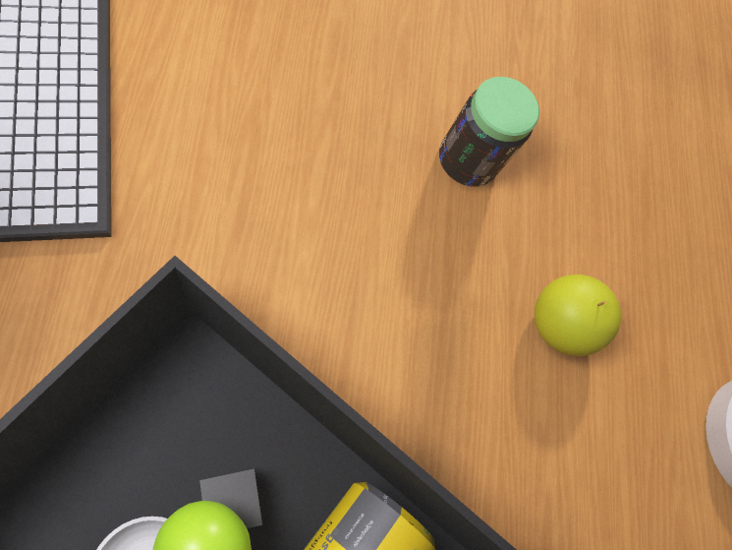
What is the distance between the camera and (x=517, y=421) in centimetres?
57.5

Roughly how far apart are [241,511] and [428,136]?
0.439 metres

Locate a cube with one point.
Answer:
[235, 495]

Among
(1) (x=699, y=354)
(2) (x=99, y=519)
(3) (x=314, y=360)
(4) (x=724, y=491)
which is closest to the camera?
(2) (x=99, y=519)

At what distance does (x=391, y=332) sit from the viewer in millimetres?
578

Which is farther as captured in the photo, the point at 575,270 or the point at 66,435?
the point at 575,270

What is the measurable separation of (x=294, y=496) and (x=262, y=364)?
121 millimetres

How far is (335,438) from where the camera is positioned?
1.741 ft

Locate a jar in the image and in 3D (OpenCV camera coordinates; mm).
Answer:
[488,131], at (118, -138, 558)

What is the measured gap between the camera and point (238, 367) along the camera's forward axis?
533 mm

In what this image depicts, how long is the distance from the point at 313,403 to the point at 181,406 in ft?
0.416

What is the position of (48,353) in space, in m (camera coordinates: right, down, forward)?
(-0.282, 0.070, 0.506)

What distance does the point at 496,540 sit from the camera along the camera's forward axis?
417 millimetres

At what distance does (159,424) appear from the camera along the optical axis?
503 mm

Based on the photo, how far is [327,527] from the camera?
1.486ft

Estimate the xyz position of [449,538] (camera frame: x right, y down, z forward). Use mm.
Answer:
(76, 240, 523)

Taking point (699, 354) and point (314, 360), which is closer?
point (314, 360)

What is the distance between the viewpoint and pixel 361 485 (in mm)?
467

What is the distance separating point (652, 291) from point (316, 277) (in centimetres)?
38.3

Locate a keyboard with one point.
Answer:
(37, 114)
